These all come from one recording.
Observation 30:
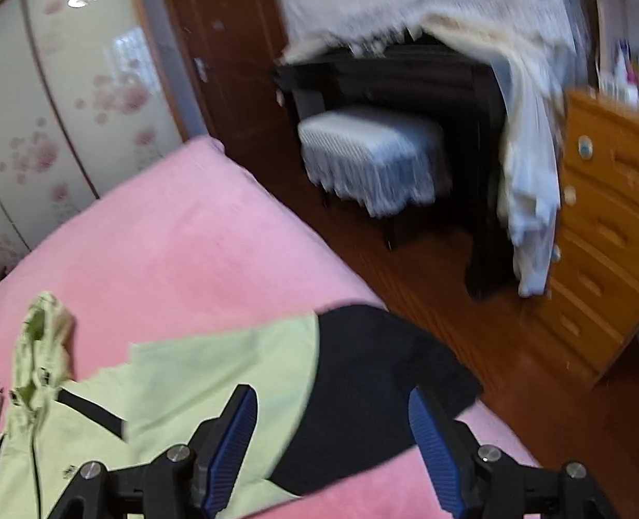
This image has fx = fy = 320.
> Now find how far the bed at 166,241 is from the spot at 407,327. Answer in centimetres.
51.2
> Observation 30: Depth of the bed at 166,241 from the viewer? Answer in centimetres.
61.1
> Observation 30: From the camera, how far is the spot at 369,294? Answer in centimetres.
40.7
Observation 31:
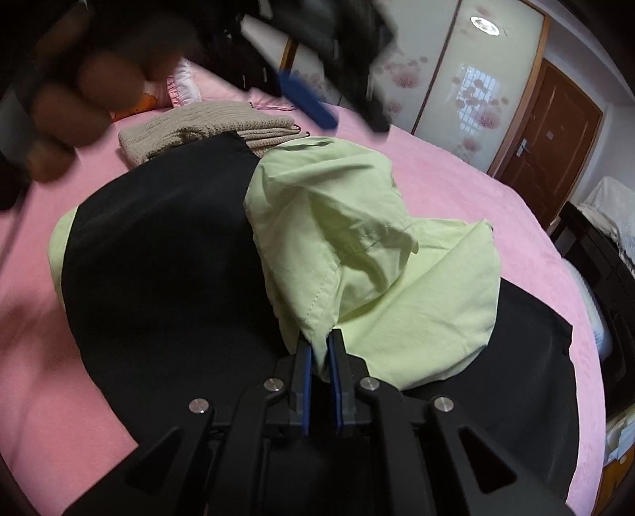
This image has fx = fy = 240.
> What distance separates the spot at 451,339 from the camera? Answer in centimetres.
13.4
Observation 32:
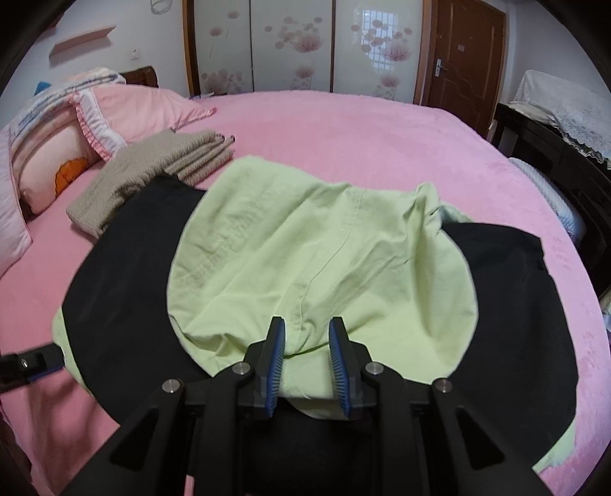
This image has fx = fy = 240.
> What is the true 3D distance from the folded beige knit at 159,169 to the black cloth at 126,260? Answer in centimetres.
16.8
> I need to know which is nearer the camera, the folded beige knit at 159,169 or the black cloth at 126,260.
black cloth
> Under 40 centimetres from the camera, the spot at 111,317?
Yep.
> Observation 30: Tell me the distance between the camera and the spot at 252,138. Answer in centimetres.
267.6
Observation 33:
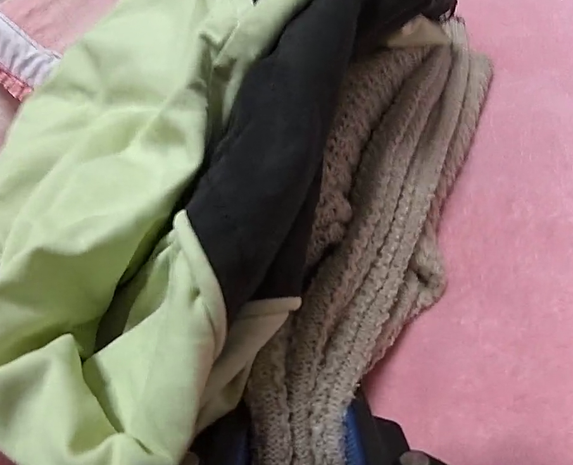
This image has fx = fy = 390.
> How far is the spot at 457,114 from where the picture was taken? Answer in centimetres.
16.8
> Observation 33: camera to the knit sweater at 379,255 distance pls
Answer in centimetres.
12.4
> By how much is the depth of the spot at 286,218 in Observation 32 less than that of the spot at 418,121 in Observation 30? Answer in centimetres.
87.6
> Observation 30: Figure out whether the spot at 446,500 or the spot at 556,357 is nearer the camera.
spot at 446,500
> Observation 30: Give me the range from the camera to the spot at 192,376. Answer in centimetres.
30.6
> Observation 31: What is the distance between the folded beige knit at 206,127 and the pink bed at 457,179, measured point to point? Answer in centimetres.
70.2
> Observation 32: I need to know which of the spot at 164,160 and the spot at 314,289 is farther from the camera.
spot at 164,160
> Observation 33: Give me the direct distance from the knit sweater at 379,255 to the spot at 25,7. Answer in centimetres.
65.1
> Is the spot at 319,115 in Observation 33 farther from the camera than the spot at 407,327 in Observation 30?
Nope.
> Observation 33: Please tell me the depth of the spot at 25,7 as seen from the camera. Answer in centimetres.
42.9
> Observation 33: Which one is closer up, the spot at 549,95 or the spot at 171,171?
spot at 171,171
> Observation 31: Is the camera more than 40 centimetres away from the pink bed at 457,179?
Yep.
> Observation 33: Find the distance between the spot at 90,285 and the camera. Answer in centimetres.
8.6
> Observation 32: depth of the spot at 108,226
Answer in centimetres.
22.1
